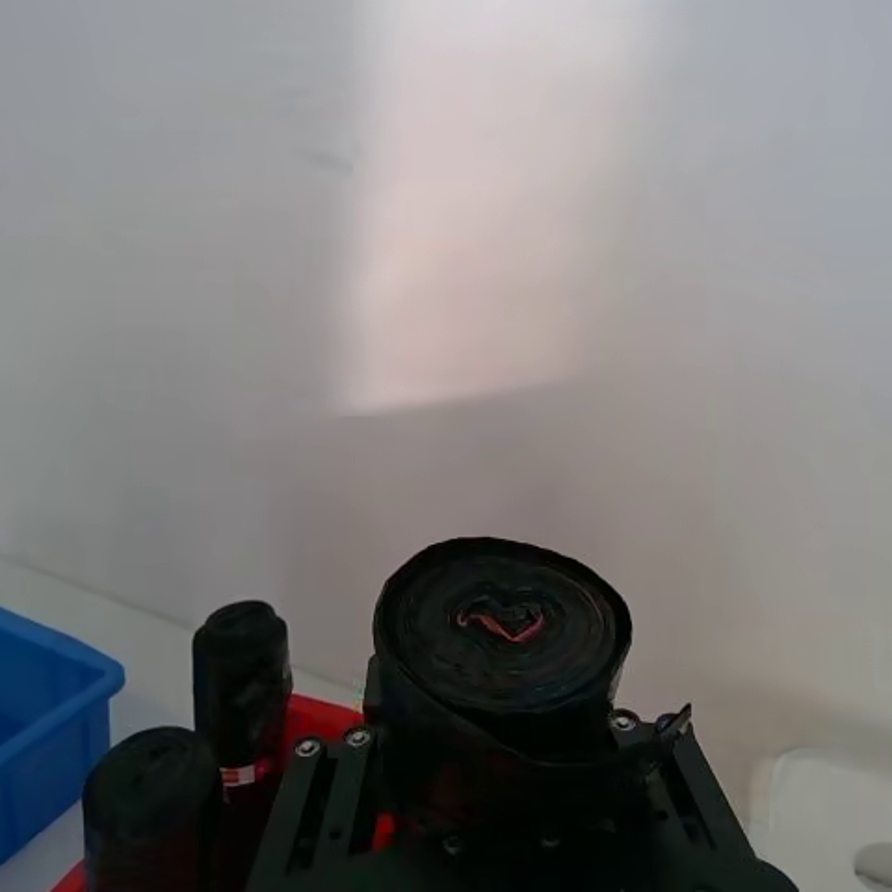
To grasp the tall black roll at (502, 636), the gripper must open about 41 mm.
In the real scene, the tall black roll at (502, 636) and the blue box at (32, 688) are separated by 414 mm, point to point.
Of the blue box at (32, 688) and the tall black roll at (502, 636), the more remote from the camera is the blue box.
